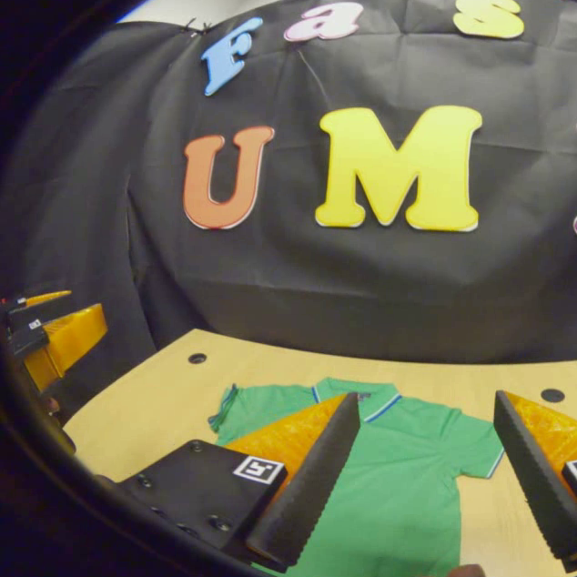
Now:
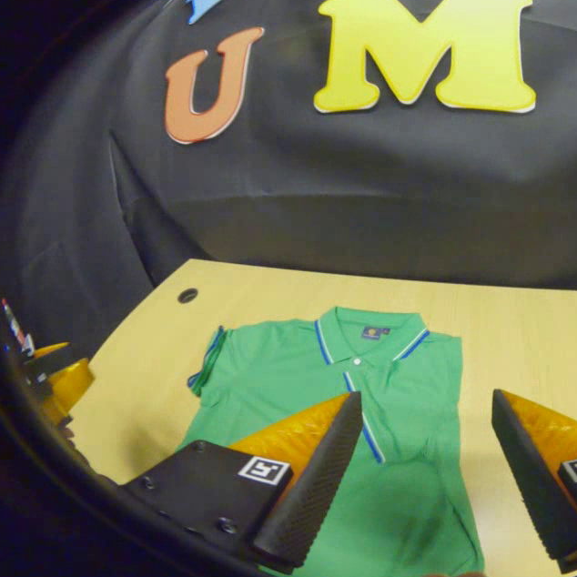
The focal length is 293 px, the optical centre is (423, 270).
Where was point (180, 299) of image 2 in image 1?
[190, 360]
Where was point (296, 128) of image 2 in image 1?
[299, 235]
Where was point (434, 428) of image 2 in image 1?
[406, 459]
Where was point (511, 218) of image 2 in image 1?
[462, 311]
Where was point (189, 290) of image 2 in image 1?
[198, 354]
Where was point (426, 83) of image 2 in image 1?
[399, 208]
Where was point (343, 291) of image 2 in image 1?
[333, 367]
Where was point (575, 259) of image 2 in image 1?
[518, 339]
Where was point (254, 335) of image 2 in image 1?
[262, 393]
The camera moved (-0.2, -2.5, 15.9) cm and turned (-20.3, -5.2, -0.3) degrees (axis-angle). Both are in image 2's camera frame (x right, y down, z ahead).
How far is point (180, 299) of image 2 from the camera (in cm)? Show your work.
Match in image 1: (190, 360)
Lens distortion: too large to triangulate
Depth by eye ≈ 48.0 cm
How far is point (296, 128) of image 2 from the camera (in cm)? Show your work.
Match in image 1: (299, 235)
Lens distortion: too large to triangulate
Depth by eye ≈ 41.5 cm
